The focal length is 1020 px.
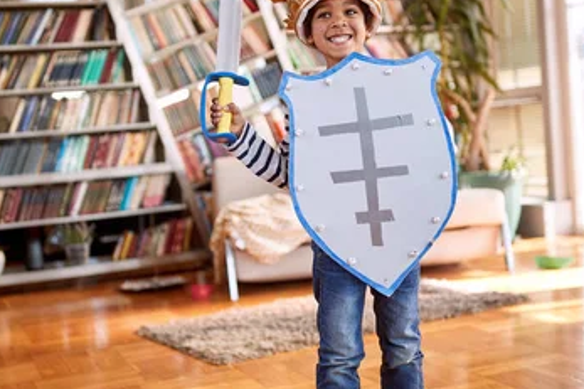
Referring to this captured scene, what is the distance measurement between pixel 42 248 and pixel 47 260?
24 cm

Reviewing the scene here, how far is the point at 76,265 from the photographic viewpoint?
17.3ft

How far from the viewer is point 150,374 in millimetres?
3124

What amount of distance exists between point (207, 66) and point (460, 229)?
172 centimetres

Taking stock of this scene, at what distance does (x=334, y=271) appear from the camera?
195cm

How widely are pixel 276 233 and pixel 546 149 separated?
2162 mm

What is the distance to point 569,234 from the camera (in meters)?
5.83

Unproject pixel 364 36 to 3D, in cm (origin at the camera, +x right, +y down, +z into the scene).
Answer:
(14, -31, 201)

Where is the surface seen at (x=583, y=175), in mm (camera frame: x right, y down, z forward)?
(1654, -105, 5818)

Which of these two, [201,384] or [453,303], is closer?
[201,384]

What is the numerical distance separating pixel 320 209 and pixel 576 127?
164 inches

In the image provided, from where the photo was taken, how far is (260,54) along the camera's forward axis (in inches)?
225

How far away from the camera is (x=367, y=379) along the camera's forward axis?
9.37 ft

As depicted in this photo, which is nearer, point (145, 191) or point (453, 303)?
point (453, 303)

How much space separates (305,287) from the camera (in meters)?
4.71

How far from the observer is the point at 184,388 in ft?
9.60

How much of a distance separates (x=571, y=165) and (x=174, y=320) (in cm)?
284

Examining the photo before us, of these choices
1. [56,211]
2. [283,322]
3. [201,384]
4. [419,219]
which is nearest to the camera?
[419,219]

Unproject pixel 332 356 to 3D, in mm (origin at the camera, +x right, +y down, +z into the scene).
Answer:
(77, 308, 1943)

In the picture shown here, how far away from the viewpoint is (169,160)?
5.46 metres

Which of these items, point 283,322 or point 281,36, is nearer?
point 283,322

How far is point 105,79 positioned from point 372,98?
3.71 meters

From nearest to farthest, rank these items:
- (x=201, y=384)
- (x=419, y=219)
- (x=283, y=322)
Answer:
(x=419, y=219) < (x=201, y=384) < (x=283, y=322)
